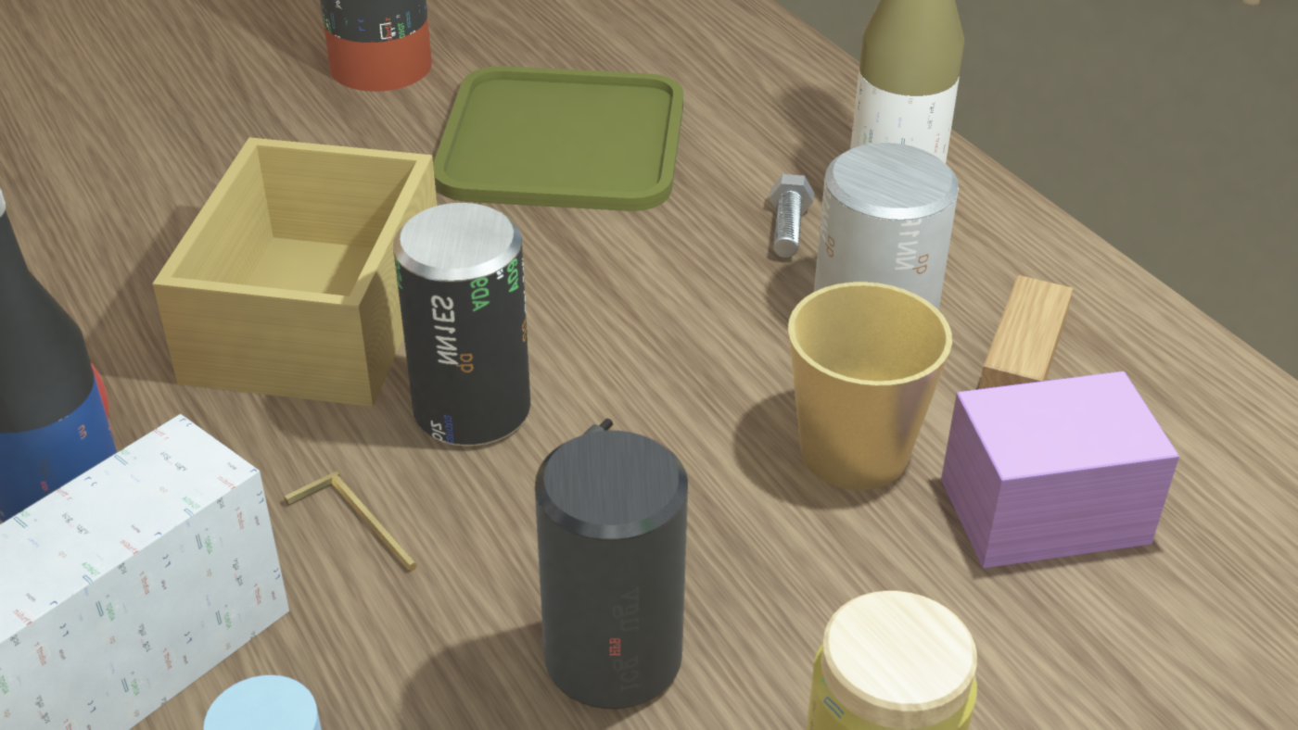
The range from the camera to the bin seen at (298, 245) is nine hundred ninety-eight millimetres.
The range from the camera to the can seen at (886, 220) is eight hundred forty-nine millimetres.
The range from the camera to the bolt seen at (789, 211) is one thousand one millimetres.
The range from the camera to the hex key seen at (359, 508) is eight hundred twenty millimetres.
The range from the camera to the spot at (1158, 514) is seven hundred ninety-six millimetres.
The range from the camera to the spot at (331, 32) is one thousand one hundred thirty-two millimetres.
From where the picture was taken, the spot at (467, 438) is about eight hundred fifty-four millimetres away.
